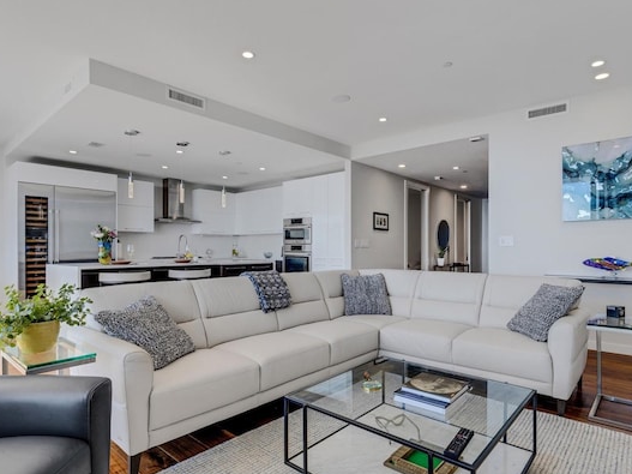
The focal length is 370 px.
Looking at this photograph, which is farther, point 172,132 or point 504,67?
point 172,132

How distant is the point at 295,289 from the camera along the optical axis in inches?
133

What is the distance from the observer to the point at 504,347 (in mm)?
2560

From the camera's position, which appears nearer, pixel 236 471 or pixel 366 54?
pixel 236 471

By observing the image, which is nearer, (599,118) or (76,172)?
(599,118)

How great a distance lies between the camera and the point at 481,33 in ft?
9.12

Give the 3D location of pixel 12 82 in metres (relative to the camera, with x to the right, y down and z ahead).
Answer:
(-2.82, -1.44, 3.60)

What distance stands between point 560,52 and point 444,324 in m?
2.47

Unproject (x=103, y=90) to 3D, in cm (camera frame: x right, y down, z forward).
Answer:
(-180, -124, 326)

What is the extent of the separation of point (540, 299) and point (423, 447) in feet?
6.24

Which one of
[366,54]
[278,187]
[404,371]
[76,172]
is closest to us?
[404,371]

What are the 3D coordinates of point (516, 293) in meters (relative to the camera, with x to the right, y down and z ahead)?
(1.70, 0.48, 3.10)

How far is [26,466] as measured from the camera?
108cm

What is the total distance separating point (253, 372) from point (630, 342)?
12.9ft

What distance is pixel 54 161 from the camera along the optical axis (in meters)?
5.79

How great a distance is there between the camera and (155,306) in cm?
234

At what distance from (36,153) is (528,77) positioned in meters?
6.21

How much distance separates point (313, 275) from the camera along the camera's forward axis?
3.64 m

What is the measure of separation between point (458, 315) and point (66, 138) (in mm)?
4856

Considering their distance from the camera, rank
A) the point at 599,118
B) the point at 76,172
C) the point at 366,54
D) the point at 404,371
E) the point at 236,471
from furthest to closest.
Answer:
the point at 76,172 > the point at 599,118 > the point at 366,54 > the point at 404,371 > the point at 236,471

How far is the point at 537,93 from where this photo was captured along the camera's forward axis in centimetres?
388

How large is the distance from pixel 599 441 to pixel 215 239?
23.8 feet

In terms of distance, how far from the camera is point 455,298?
3421 millimetres
